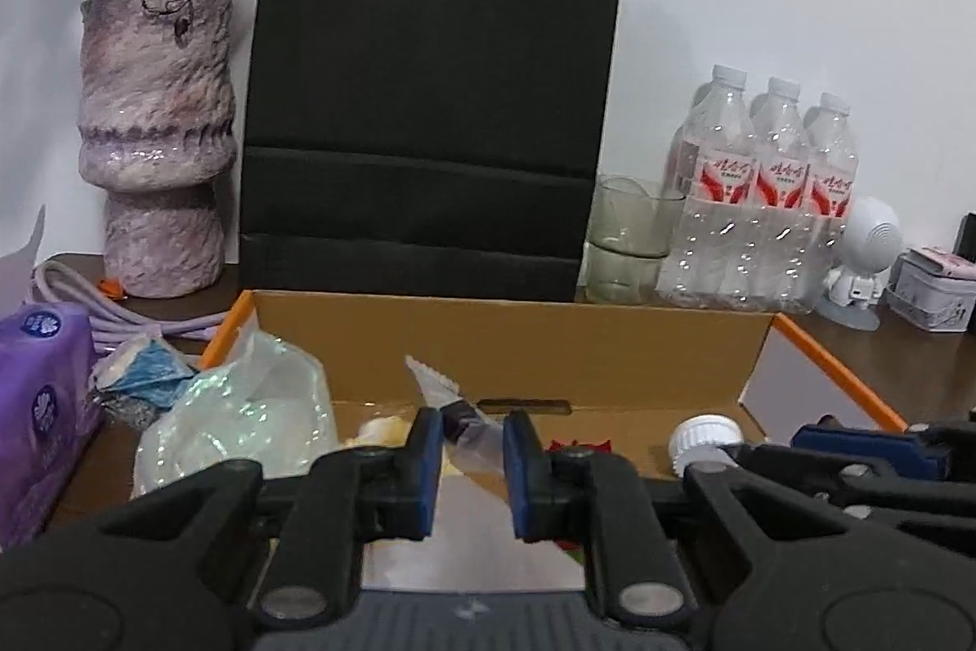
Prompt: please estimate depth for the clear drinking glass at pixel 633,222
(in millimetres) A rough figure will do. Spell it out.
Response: five hundred seventeen millimetres

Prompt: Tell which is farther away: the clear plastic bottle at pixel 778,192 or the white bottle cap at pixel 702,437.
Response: the clear plastic bottle

